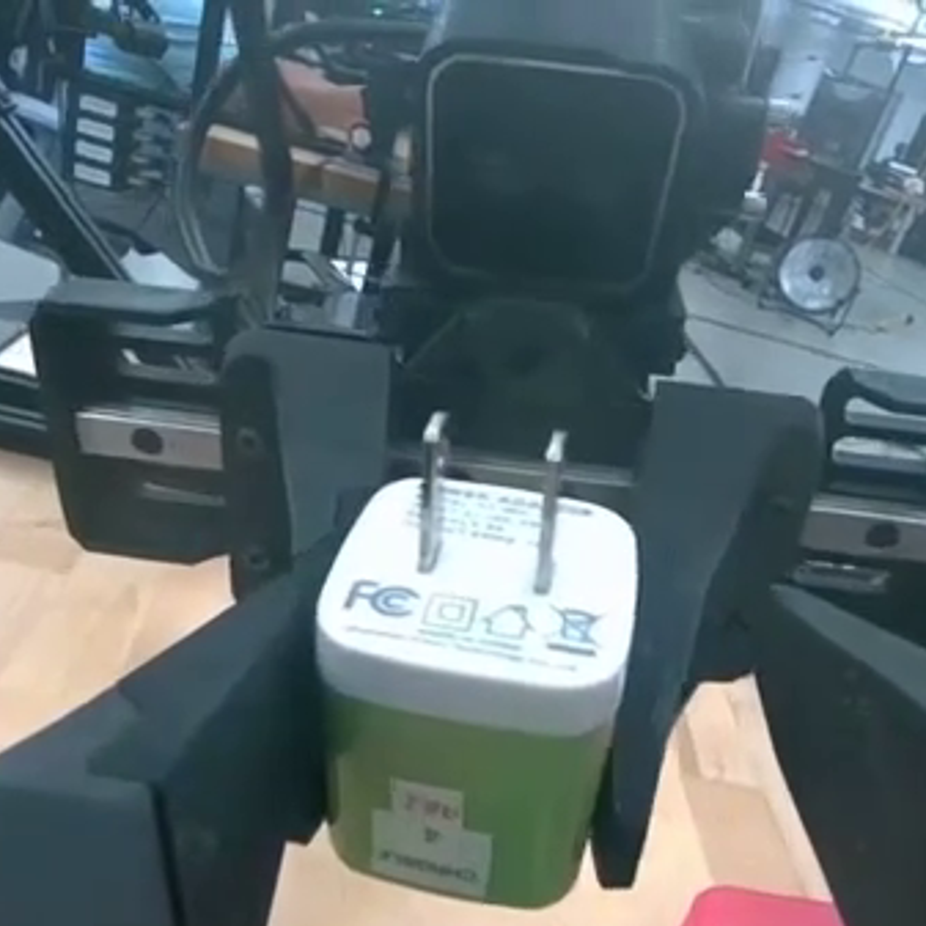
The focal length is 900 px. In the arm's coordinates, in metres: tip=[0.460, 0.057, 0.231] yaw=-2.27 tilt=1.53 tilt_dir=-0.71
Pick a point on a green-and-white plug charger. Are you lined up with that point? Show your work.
Green-and-white plug charger: at (476, 603)
Going straight down, the gripper lands at: (572, 649)
Gap right in the picture ≈ -0.015 m
Gap up in the picture ≈ -0.012 m (measured in the arm's xy plane; from this camera angle, the point appears above the landing spot)
Picture right, in the arm's axes = (cos(yaw), sin(yaw)) = (cos(-2.27), sin(-2.27)) = (-0.644, -0.765)
Picture up, in the arm's axes = (-sin(yaw), cos(yaw)) = (0.765, -0.644)
Move = gap right × picture right + gap up × picture up = -0.015 × (-0.644, -0.765) + (-0.012) × (0.765, -0.644) = (0.000, 0.019) m
New position = tip + move = (0.460, 0.057) + (0.000, 0.019) = (0.460, 0.076) m
Length of the move = √(0.000² + 0.019²) = 0.019 m
Lined up (within 0.02 m)? 0.019 < 0.02, so yes
